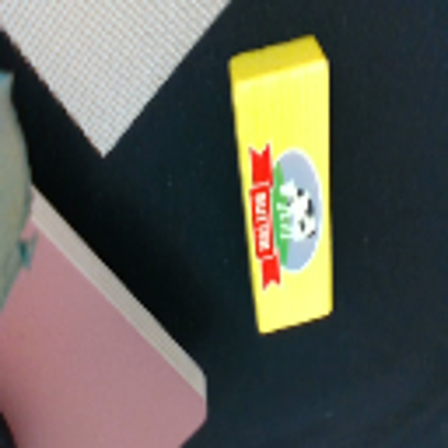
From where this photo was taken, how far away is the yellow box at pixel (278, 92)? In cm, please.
approx. 13.9 centimetres

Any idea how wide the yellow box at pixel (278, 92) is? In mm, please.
approx. 30 millimetres

